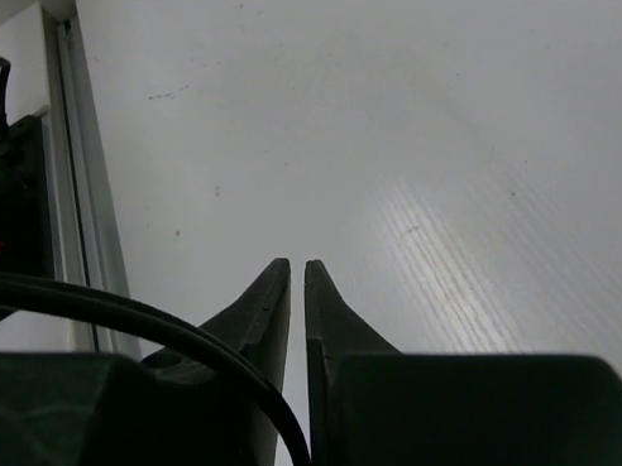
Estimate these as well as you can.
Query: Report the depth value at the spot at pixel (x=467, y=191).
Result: about 0.278 m
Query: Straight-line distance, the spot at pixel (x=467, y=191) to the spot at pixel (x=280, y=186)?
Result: about 0.120 m
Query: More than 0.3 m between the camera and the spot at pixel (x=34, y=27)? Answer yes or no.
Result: yes
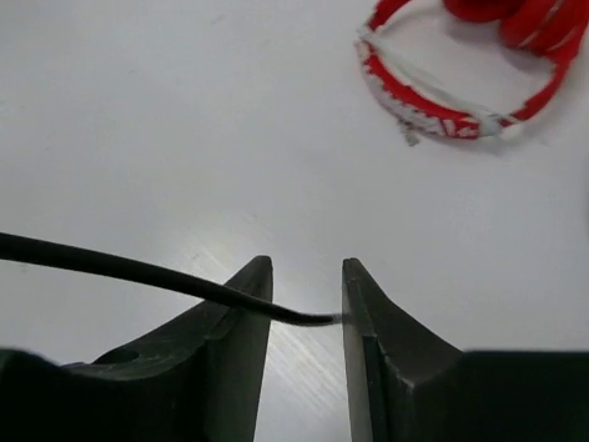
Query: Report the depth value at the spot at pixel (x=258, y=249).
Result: about 0.387 m
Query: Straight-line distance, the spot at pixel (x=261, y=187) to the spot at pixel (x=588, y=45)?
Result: about 0.332 m
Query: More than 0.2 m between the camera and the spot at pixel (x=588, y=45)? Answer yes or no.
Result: yes
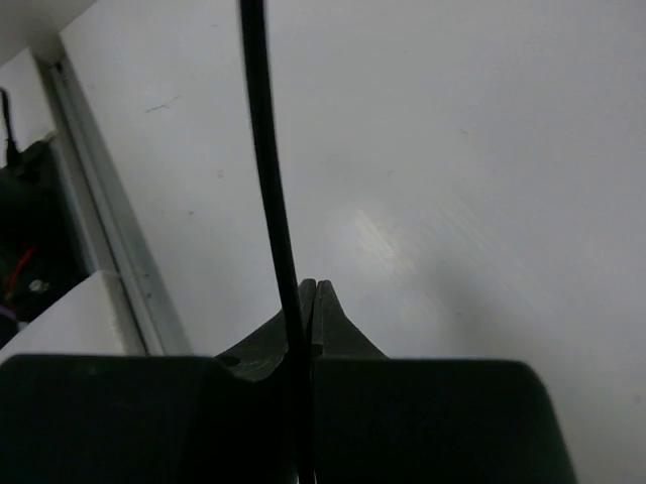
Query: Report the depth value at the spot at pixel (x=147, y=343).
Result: about 0.288 m
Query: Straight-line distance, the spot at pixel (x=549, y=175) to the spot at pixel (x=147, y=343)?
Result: about 0.293 m
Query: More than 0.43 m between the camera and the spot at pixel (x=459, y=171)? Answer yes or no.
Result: no
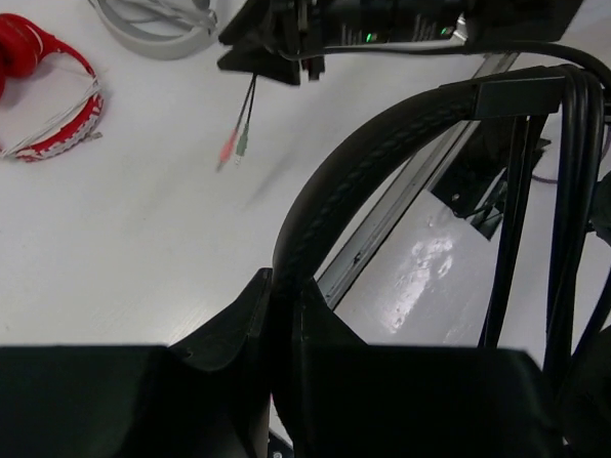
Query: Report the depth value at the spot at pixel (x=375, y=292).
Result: about 0.568 m
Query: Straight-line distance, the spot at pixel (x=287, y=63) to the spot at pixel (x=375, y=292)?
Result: about 0.337 m
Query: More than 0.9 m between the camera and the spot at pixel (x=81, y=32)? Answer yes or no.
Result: no
